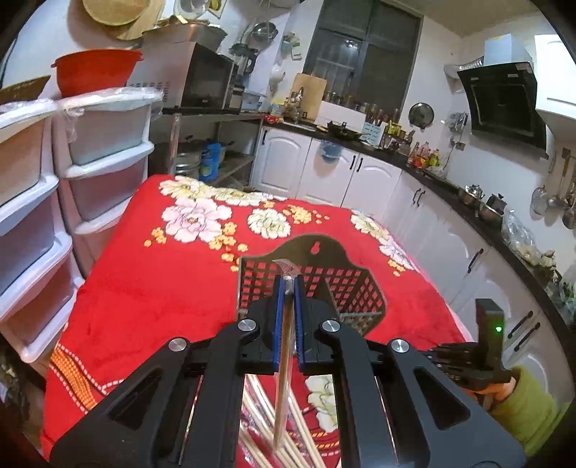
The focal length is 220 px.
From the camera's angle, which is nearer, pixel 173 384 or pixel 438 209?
pixel 173 384

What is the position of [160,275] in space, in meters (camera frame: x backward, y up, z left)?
(-0.327, -0.077, 0.215)

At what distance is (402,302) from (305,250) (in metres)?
0.290

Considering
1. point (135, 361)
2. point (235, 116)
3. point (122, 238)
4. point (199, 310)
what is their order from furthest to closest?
point (235, 116) > point (122, 238) > point (199, 310) > point (135, 361)

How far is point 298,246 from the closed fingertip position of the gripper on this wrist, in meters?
0.130

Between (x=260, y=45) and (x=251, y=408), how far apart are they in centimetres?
225.1

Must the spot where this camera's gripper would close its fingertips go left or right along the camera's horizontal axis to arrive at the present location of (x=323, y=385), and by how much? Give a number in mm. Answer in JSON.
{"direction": "right", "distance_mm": 48}

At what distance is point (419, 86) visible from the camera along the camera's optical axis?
170.7 cm

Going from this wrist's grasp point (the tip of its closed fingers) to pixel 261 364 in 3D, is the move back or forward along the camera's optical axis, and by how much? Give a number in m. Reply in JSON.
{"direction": "back", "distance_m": 0.068}

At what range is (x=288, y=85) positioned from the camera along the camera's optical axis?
6.278ft

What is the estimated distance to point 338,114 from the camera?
2.021m

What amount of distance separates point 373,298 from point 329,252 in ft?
0.282

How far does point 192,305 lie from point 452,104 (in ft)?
9.118

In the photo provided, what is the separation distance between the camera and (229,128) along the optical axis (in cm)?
169.6

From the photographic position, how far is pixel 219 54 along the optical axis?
0.689 meters

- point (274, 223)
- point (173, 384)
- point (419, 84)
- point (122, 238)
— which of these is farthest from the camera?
point (419, 84)

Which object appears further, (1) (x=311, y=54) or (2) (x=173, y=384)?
(1) (x=311, y=54)

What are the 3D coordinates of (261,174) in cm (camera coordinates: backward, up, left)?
(-188.2, 48.5, 22.2)

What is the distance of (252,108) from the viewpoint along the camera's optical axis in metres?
1.481

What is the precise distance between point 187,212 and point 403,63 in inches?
103.74

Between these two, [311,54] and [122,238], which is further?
[311,54]

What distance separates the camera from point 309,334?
0.074 meters

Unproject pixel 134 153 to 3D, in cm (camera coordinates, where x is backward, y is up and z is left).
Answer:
(-49.5, 21.6, 43.5)

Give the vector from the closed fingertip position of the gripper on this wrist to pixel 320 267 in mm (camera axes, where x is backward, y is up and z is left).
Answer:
(-149, -13, -42)

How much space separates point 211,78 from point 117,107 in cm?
52.0

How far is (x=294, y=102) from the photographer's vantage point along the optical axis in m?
1.741

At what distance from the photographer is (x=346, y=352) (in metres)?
0.063
